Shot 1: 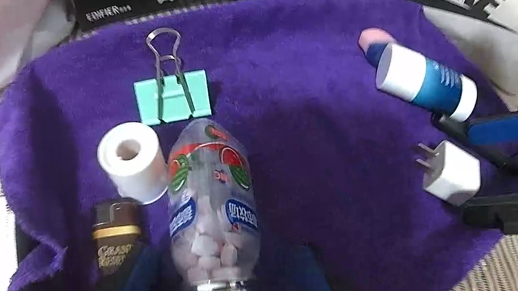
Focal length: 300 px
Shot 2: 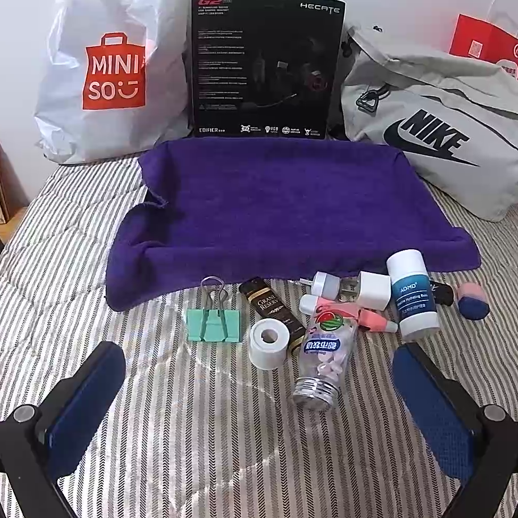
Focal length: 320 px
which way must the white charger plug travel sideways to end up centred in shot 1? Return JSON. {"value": "left"}
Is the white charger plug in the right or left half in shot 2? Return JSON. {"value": "right"}
